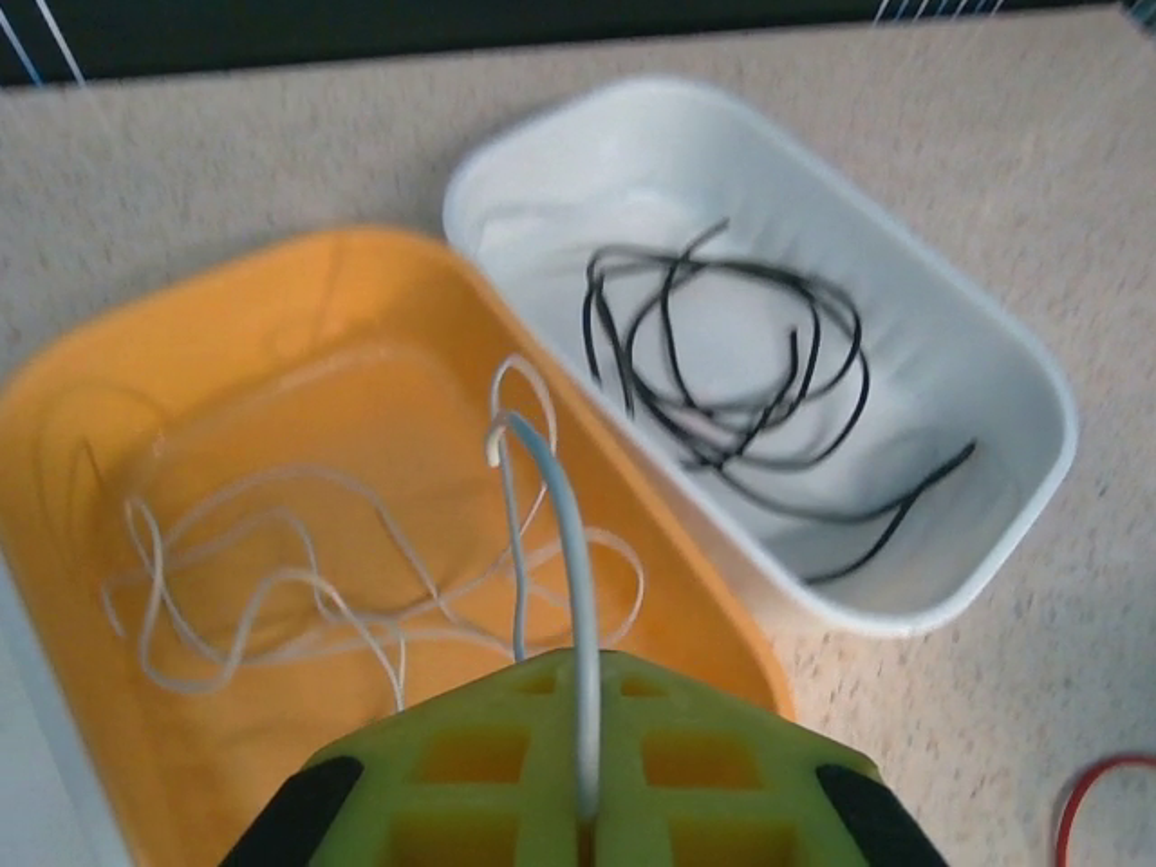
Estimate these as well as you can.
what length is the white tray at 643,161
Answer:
24.8 cm
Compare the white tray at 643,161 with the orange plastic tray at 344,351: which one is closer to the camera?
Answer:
the orange plastic tray
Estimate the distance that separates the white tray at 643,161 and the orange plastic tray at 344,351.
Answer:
17.2 cm
